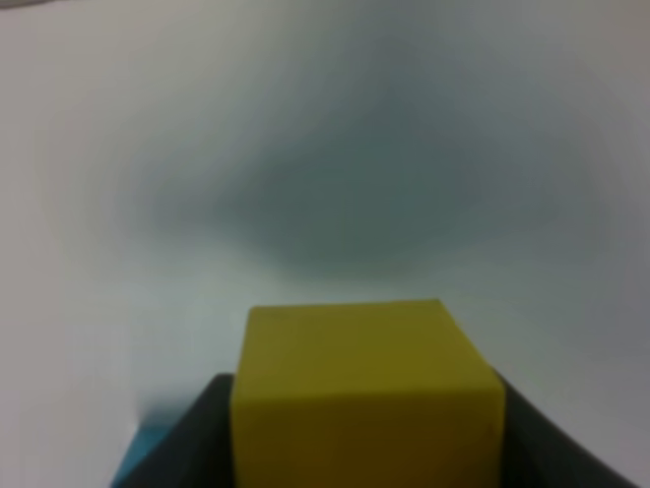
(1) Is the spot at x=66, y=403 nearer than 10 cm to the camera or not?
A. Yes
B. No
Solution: B
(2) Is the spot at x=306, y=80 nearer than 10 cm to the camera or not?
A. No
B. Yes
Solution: A
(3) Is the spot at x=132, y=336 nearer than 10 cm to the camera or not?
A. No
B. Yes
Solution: A
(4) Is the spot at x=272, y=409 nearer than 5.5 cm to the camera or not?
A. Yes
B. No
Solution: B
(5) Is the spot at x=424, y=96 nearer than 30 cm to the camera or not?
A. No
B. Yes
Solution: B
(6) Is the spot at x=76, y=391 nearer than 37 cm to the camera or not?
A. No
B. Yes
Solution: B
